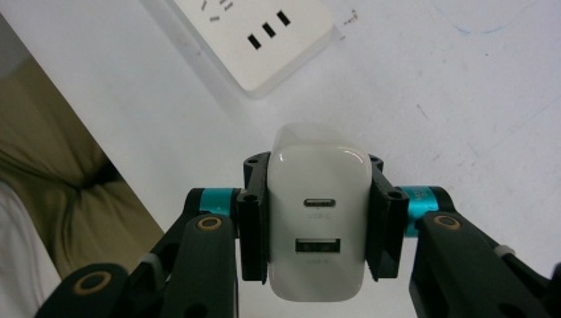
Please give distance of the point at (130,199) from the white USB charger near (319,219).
~372 mm
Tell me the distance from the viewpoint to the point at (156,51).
~251 mm
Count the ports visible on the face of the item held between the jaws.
Two ports
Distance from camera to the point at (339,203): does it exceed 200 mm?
No
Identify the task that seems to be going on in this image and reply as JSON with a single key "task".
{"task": "gripping a white USB charger"}
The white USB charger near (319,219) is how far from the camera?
~89 mm
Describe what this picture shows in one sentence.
A black gripper with teal bands holds a white USB charger over a white surface, with part of a white power strip at the top and a person's olive-brown clothing at the left.
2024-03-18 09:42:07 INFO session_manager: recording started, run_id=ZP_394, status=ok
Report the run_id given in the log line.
ZP_394
